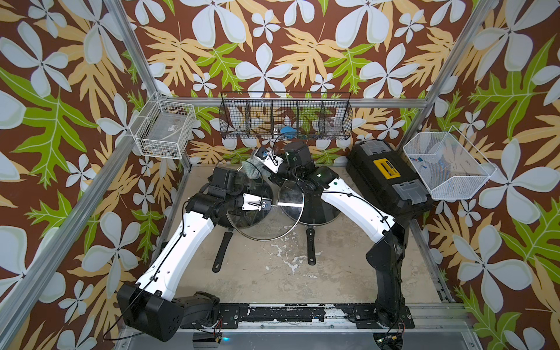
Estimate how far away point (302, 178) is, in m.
0.602
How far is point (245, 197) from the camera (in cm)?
67.4
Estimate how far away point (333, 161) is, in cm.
126.3
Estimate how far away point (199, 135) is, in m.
1.121
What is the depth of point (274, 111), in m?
0.988
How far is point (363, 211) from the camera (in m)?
0.521
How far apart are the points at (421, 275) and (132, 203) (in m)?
1.158
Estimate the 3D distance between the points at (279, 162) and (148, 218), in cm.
63.0
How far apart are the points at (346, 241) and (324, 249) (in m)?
0.105
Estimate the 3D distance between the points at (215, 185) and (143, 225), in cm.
49.5
